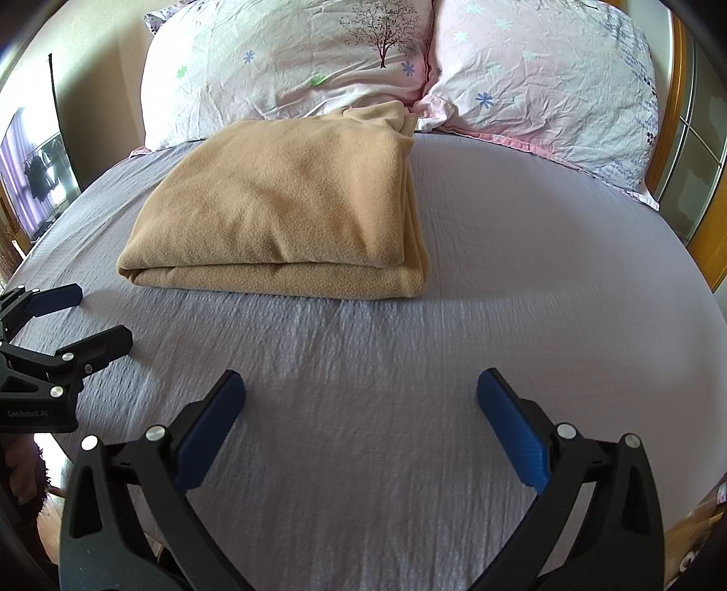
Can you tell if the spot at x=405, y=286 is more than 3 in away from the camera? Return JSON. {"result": true}
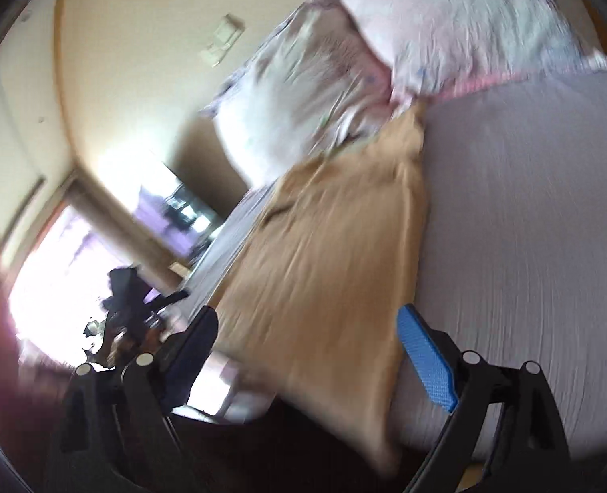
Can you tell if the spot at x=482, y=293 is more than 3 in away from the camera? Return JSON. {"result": true}
